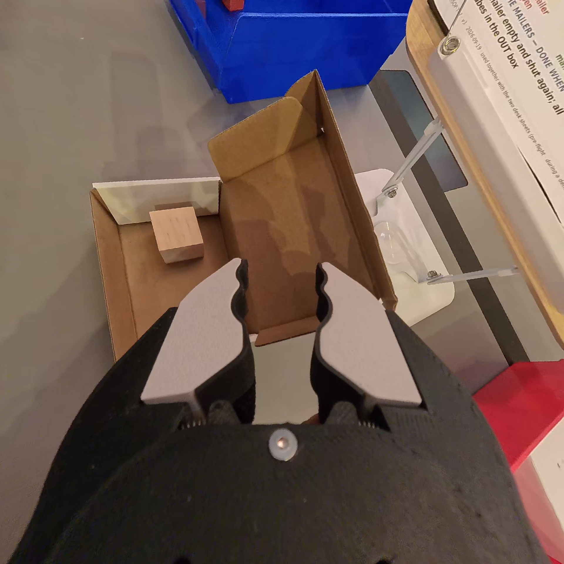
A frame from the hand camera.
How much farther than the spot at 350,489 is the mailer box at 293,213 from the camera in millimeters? About 154 mm.
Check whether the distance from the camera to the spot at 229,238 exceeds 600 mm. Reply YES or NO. NO.
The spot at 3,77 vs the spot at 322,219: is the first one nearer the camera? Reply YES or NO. NO.
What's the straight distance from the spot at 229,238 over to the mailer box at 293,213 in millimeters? About 78 mm.
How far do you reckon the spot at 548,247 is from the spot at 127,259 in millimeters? About 333 mm.
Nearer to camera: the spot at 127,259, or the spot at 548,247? The spot at 548,247.
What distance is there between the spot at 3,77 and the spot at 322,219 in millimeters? About 364 mm.
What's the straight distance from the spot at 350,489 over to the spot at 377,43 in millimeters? About 485 mm.
